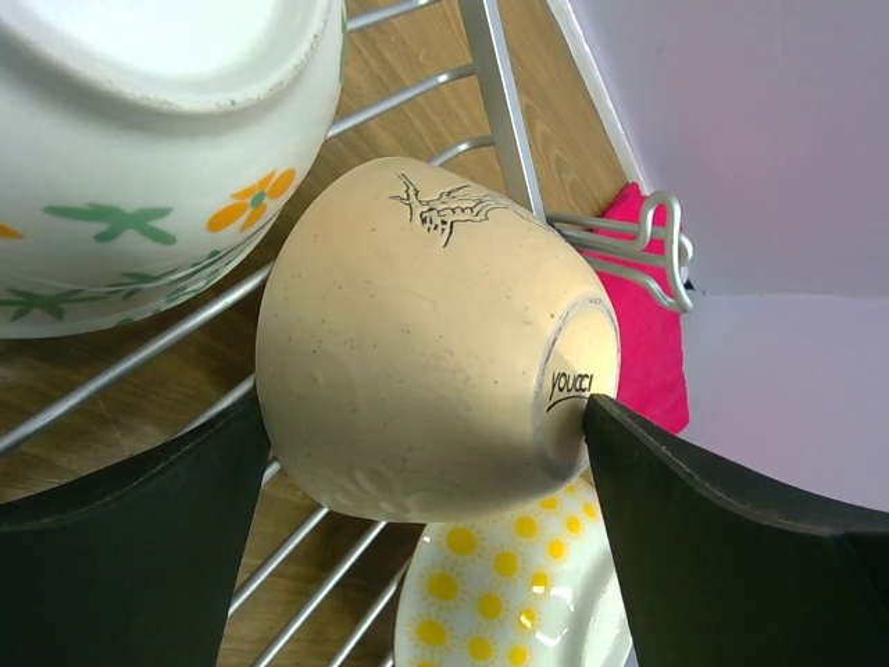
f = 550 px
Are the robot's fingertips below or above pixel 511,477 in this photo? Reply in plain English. In the photo, the robot's fingertips are above pixel 511,477.
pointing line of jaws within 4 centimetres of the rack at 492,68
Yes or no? no
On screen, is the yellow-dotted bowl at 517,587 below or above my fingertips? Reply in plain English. The yellow-dotted bowl at 517,587 appears below the fingertips in the picture.
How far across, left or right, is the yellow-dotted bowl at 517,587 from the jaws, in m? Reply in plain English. The lateral move that lines the hand up with the yellow-dotted bowl at 517,587 is 0.029 metres right.
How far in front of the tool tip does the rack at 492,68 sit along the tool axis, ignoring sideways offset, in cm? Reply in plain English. Along where the gripper points, the separation between its tips and the rack at 492,68 is 9.2 centimetres.
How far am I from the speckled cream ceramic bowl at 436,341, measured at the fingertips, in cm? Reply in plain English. The speckled cream ceramic bowl at 436,341 is located 3.6 centimetres from the end effector's fingertips.
